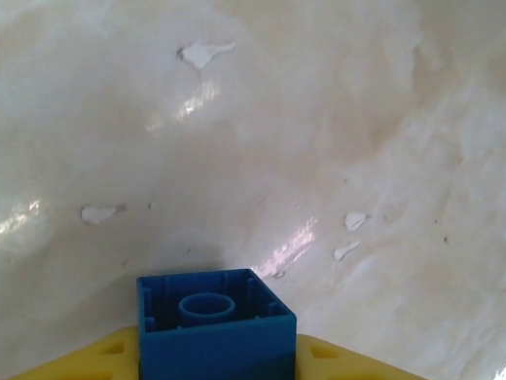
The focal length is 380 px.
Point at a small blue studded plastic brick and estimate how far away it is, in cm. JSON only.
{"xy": [218, 332], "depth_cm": 7.3}
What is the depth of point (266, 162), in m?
0.116
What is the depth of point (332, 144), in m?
0.122
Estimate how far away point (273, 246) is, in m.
0.121
